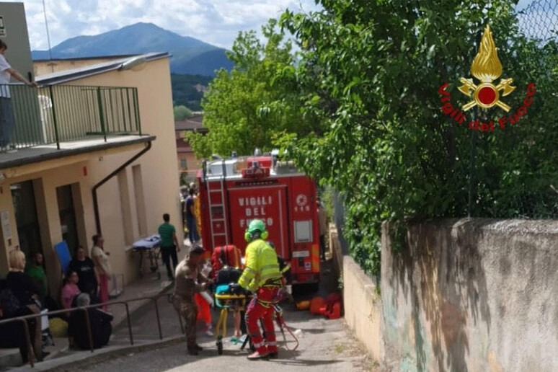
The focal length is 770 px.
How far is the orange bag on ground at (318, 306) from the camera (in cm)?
1413.3
